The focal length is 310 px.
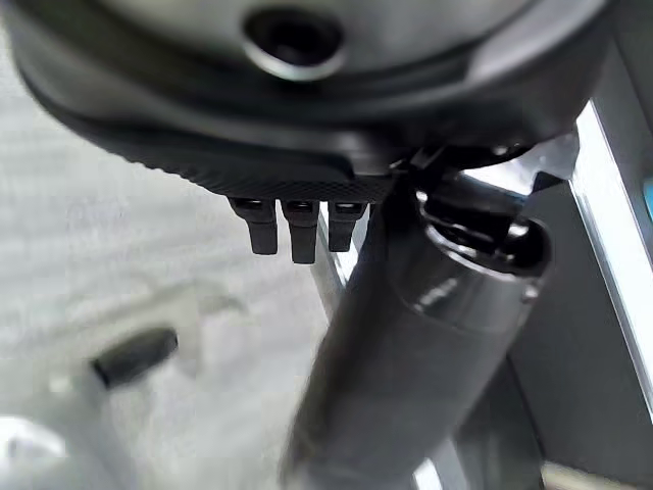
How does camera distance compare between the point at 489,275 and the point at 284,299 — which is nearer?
the point at 489,275

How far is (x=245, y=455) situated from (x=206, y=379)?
16.5 centimetres

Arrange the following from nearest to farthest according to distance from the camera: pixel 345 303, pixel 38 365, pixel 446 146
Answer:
pixel 446 146, pixel 345 303, pixel 38 365

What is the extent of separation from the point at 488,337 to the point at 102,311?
25.49 inches

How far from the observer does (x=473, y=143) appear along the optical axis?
6.3 cm

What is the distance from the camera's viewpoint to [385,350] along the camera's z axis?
3.48 inches

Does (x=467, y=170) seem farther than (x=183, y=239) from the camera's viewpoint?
No

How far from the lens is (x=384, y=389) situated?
3.68 inches

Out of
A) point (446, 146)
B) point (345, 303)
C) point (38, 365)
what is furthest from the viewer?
point (38, 365)

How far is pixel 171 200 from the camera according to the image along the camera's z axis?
1.988 feet

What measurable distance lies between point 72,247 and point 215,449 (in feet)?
1.445

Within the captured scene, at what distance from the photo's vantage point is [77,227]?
0.541 m

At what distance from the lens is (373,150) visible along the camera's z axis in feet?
0.199

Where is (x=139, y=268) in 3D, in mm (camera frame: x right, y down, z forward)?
(-370, 22, 567)

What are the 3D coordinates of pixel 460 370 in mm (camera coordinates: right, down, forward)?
(33, 31, 85)

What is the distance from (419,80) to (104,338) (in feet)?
2.164

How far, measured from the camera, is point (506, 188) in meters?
0.071

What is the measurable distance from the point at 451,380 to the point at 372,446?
0.038 metres

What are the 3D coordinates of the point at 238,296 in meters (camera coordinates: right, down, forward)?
(-0.210, 0.081, 0.628)

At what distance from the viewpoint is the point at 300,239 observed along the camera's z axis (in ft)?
0.544

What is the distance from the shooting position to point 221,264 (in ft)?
2.050

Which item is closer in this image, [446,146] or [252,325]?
[446,146]

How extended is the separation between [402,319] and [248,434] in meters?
0.642
